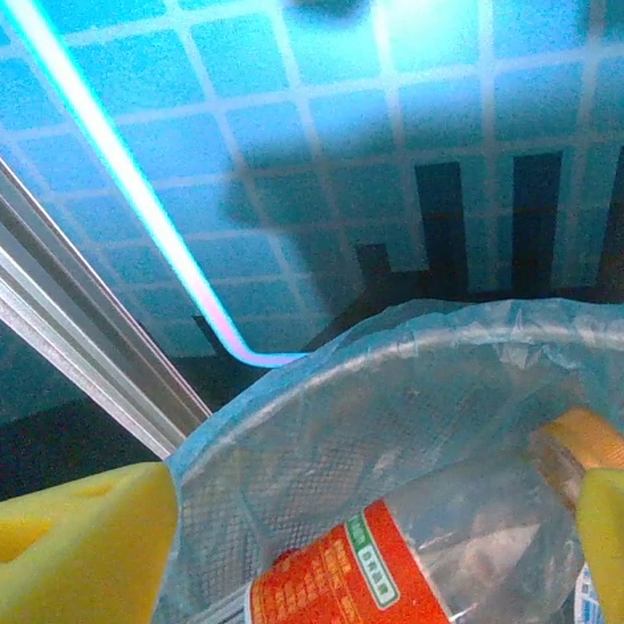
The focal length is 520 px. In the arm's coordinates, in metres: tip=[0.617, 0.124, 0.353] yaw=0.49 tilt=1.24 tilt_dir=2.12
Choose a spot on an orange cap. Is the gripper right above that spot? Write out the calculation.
Orange cap: at (586, 434)
Where the gripper would land: (409, 584)
Offset right in the image ≈ 0.055 m
Offset up in the image ≈ 0.039 m
Image right, in the arm's axes = (cos(yaw), sin(yaw)) = (cos(0.49), sin(0.49)) = (0.882, 0.471)
Image up, in the arm's axes = (-sin(yaw), cos(yaw)) = (-0.471, 0.882)
Move = offset right × image right + offset up × image up = 0.055 × (0.882, 0.471) + 0.039 × (-0.471, 0.882) = (0.030, 0.060) m
Goal = tip + move = (0.617, 0.124) + (0.030, 0.060) = (0.647, 0.184) m
Distance to move = √(0.030² + 0.060²) = 0.067 m
Lined up (within 0.02 m)? 0.067 ≥ 0.02, so no
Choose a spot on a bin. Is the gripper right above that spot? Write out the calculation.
Bin: at (433, 384)
Where the gripper would land: (409, 584)
Offset right in the image ≈ 0.011 m
Offset up in the image ≈ 0.068 m
Image right, in the arm's axes = (cos(yaw), sin(yaw)) = (cos(0.49), sin(0.49)) = (0.882, 0.471)
Image up, in the arm's axes = (-sin(yaw), cos(yaw)) = (-0.471, 0.882)
Move = offset right × image right + offset up × image up = 0.011 × (0.882, 0.471) + 0.068 × (-0.471, 0.882) = (-0.022, 0.065) m
Goal = tip + move = (0.617, 0.124) + (-0.022, 0.065) = (0.595, 0.189) m
Distance to move = √((-0.022)² + 0.065²) = 0.069 m
Lined up (within 0.02 m)? 0.069 ≥ 0.02, so no
